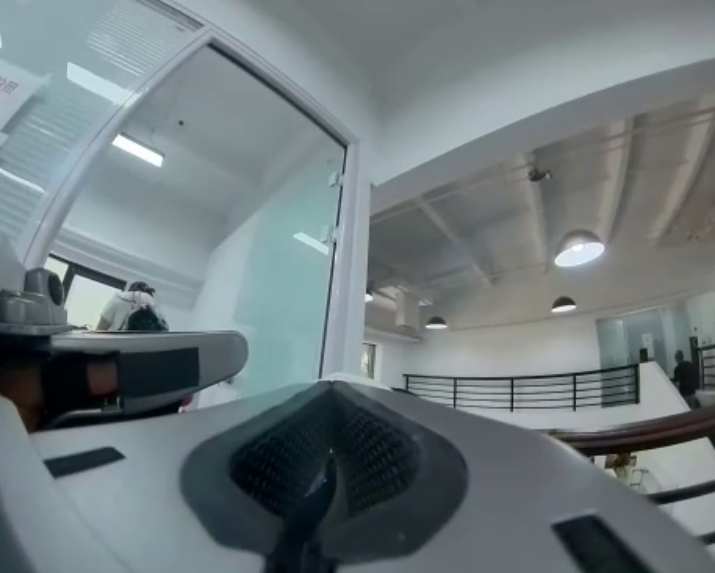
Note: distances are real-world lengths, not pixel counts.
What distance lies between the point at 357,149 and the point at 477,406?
5871mm

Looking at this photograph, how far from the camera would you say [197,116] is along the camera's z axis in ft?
5.960

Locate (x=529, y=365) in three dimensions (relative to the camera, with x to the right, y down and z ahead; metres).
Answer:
(3.646, 1.723, 4.403)

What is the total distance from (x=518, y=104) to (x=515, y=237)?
374.4 cm

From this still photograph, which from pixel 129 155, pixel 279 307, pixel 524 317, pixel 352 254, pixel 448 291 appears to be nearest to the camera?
pixel 352 254

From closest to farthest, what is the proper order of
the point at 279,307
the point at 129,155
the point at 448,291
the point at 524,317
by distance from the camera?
the point at 279,307
the point at 129,155
the point at 524,317
the point at 448,291

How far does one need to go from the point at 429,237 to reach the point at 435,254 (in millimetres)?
576

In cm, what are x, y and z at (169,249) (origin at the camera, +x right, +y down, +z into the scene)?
(-255.6, -46.0, 265.2)

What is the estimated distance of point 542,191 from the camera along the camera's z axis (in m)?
2.855

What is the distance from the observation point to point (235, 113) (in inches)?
73.33

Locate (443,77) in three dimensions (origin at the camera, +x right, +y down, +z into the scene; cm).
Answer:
(57.3, -130.1, 113.7)

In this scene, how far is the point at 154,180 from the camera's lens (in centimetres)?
245.2

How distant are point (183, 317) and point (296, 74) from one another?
3.171 m

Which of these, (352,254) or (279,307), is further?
(279,307)

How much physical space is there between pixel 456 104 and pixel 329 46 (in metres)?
1.047

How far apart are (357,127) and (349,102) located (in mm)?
204

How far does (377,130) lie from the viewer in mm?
1395

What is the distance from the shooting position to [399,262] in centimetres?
485.8

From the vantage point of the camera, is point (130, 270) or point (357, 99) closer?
point (357, 99)

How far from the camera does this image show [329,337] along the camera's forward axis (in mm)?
874

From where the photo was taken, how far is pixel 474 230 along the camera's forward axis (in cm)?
381.9

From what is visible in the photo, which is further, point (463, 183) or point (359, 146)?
point (463, 183)

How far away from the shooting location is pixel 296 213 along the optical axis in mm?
1352
